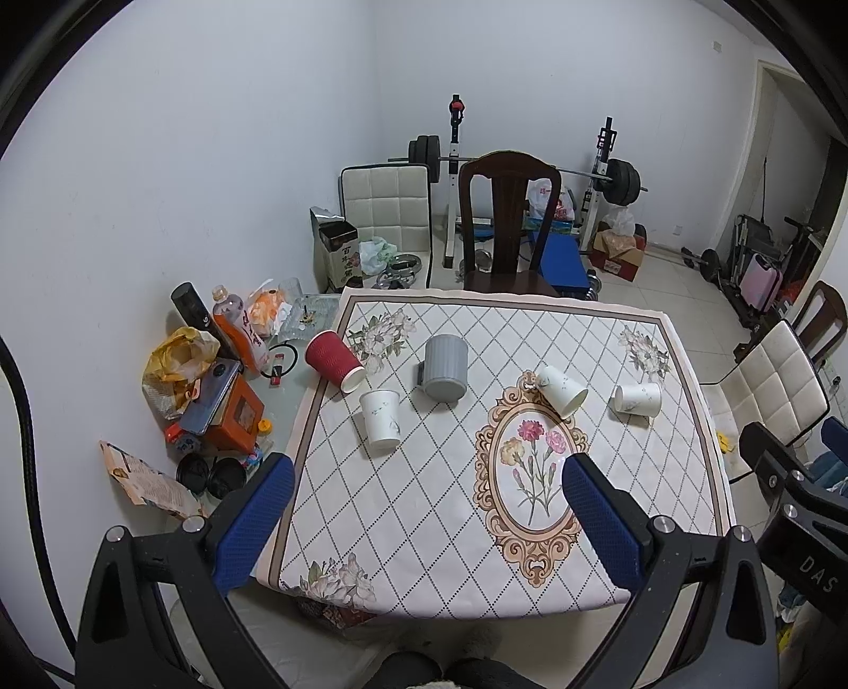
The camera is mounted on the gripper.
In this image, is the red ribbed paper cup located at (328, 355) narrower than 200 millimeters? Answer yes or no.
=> yes
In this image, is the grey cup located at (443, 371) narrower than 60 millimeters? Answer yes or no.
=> no
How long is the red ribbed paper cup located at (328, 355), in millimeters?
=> 130 millimeters
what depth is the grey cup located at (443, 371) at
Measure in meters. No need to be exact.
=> 0.57 meters
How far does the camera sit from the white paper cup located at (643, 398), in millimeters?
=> 533 millimeters
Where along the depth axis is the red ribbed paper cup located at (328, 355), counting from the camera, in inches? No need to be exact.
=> 24 inches
